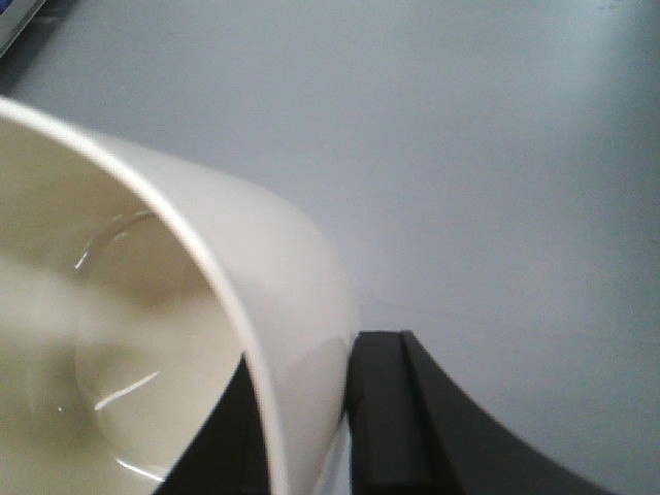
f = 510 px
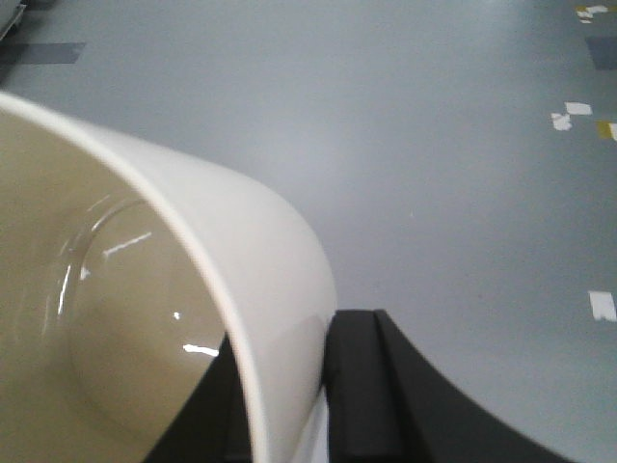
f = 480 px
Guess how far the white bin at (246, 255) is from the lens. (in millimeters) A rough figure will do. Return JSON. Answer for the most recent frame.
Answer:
{"value_mm": 92}
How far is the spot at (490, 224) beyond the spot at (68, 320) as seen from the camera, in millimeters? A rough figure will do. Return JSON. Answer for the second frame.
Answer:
{"value_mm": 1183}
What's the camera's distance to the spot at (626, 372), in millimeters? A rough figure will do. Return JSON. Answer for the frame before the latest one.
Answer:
{"value_mm": 1049}
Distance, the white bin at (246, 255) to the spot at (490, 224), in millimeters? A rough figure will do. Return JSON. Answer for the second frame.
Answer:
{"value_mm": 1372}
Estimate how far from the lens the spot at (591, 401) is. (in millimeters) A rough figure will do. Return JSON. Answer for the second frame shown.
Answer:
{"value_mm": 1031}
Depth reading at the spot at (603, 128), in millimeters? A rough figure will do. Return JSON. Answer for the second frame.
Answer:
{"value_mm": 1256}
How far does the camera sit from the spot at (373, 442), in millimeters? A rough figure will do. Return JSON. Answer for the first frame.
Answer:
{"value_mm": 82}
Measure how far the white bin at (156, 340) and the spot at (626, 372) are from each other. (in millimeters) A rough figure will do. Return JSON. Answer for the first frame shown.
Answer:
{"value_mm": 1134}
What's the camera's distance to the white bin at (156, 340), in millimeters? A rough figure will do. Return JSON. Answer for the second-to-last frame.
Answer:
{"value_mm": 163}
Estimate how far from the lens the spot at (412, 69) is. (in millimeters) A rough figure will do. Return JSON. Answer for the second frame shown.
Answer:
{"value_mm": 1228}
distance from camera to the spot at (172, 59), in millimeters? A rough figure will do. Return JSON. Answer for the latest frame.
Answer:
{"value_mm": 1314}
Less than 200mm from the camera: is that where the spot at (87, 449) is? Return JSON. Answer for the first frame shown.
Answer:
{"value": true}
